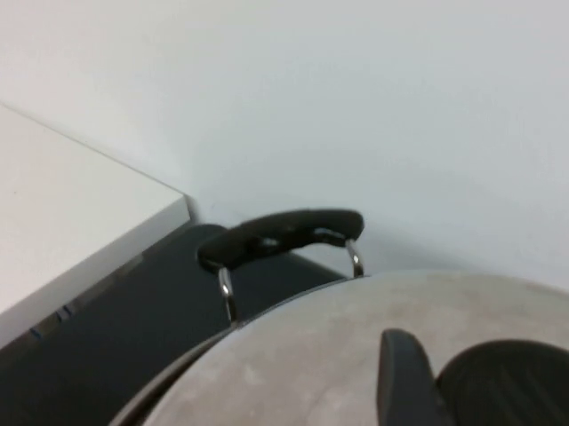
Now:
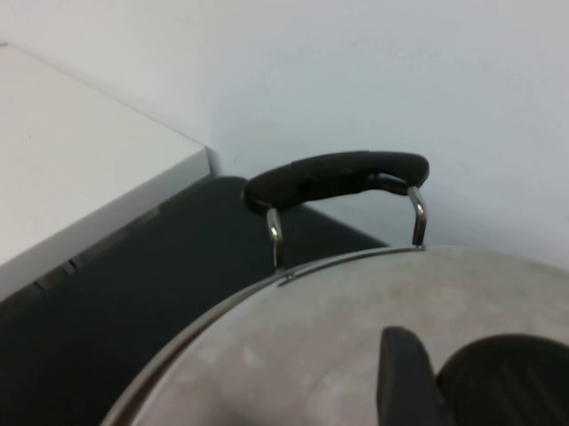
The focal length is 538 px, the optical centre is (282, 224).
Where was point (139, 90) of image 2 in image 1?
[120, 144]
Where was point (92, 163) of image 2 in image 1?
[76, 217]
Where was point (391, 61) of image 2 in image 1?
[344, 116]
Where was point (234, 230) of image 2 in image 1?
[210, 276]
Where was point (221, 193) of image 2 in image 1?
[198, 241]
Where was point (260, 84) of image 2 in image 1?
[230, 137]
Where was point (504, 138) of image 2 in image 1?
[448, 184]
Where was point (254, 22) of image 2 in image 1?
[220, 83]
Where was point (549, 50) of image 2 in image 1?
[478, 105]
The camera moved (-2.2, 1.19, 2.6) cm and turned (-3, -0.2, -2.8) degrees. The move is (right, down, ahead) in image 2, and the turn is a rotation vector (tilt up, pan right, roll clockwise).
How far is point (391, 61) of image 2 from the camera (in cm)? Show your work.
Same point in image 1: (344, 116)
Lens distortion: small
Without the rotation = (344, 116) rotated by (3, 0.2, 2.8) degrees = (353, 90)
Shift in x = 353 - 391 = -38 px
Pixels from centre = 353 - 282 = 71 px
Depth = (focal length * move right - pixels from centre * move ahead) / shift = (538 * (-2.2) - 71 * 2.6) / (-38) = (-1183.6 - 184.6) / (-38) = -1368.2 / (-38) = 36.0 cm
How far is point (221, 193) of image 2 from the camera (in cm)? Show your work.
Same point in image 1: (198, 241)
Lens distortion: small
Without the rotation = (198, 241) rotated by (3, 0.2, 2.8) degrees = (200, 209)
Shift in x = 200 - 221 = -21 px
Pixels from centre = 200 - 282 = -82 px
Depth = (focal length * move right - pixels from centre * move ahead) / shift = (538 * (-2.2) - (-82) * 2.6) / (-21) = (-1183.6 - (-213.2)) / (-21) = -970.4 / (-21) = 46.2 cm
